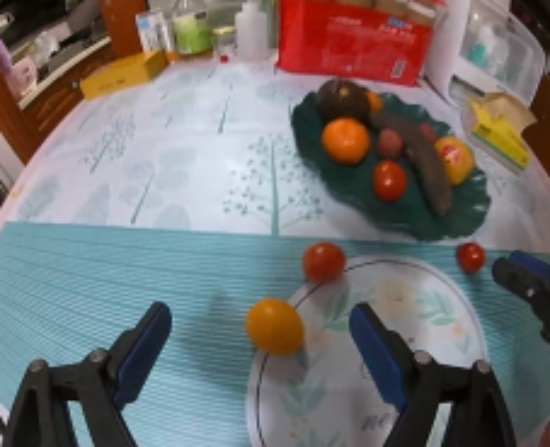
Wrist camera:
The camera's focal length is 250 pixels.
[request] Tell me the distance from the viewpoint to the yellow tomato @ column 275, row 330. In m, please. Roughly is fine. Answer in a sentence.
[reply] The scene depth at the yellow tomato @ column 275, row 330 is 0.12m.
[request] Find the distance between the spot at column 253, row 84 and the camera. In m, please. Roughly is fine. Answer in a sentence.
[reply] By my estimate, the spot at column 253, row 84 is 0.34m from the camera.
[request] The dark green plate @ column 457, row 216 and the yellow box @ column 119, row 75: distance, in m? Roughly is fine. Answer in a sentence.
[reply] The dark green plate @ column 457, row 216 and the yellow box @ column 119, row 75 are 0.59m apart.
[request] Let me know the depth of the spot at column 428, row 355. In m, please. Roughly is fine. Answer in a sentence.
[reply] The depth of the spot at column 428, row 355 is 0.07m.
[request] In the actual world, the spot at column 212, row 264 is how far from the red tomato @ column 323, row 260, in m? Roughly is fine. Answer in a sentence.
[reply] Between the spot at column 212, row 264 and the red tomato @ column 323, row 260, the distance is 0.08m.
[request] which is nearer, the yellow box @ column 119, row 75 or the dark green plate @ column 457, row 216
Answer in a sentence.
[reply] Depth-wise, of the yellow box @ column 119, row 75 and the dark green plate @ column 457, row 216, the nearer is the dark green plate.
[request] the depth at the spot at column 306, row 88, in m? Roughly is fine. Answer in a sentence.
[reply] The spot at column 306, row 88 sits 0.33m from the camera.
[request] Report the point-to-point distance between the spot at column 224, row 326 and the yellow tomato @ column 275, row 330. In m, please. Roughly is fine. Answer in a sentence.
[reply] The segment joining the spot at column 224, row 326 and the yellow tomato @ column 275, row 330 has a length of 0.04m.
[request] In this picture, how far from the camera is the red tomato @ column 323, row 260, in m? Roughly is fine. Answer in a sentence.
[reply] The z-distance from the camera to the red tomato @ column 323, row 260 is 0.15m.
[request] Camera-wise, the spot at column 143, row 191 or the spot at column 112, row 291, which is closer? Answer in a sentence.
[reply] Between the spot at column 143, row 191 and the spot at column 112, row 291, the one that comes first in depth is the spot at column 112, row 291.
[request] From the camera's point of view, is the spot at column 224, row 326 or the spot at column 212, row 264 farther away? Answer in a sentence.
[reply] From the camera's viewpoint, the farther of the spot at column 212, row 264 and the spot at column 224, row 326 is the spot at column 212, row 264.
